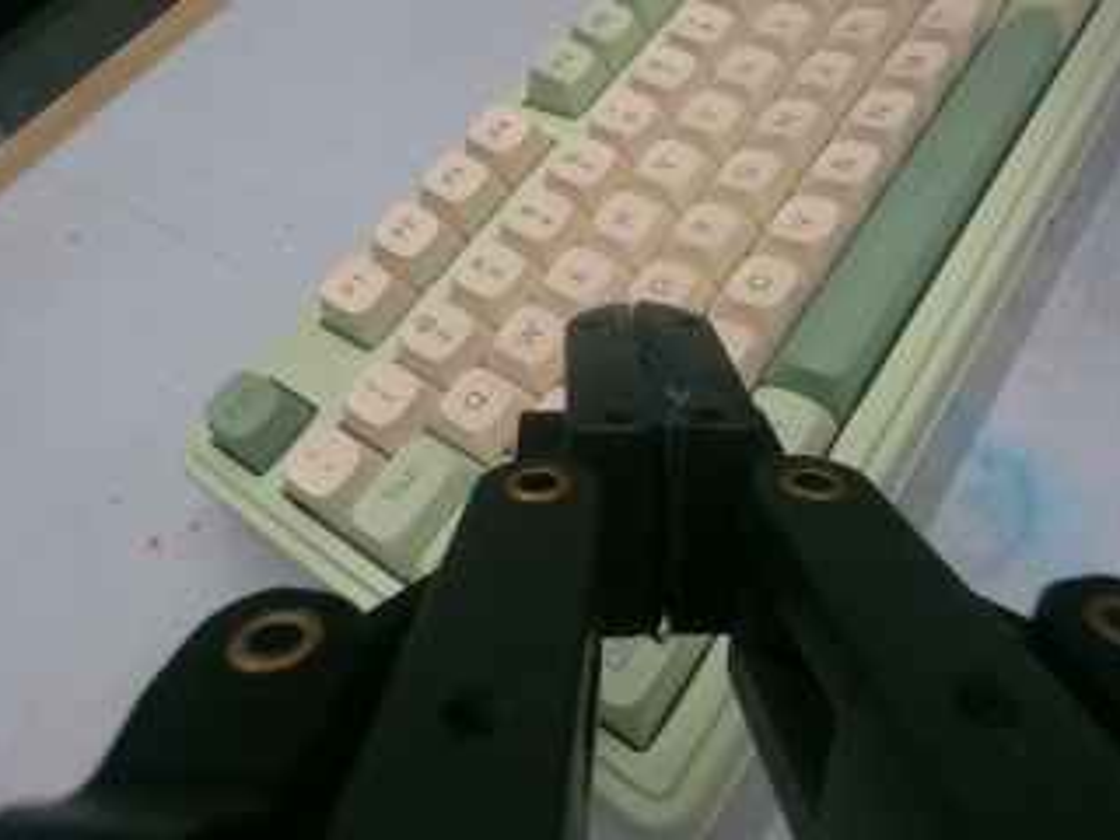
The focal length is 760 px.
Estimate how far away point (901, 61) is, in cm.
18.4
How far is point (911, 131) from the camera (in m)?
0.174
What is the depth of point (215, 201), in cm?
28.8
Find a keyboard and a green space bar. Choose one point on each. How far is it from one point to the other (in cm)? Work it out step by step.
Keyboard: pixel (785, 166), depth ≈ 17.5 cm
Green space bar: pixel (841, 341), depth ≈ 14.8 cm
Difference in the image plane ≈ 4.4 cm
Depth difference = 17.5 - 14.8 = 2.7 cm
Straight-line distance = √(difference in the image plane² + depth difference²) = √(4.4² + 2.7²) = 5.2 cm
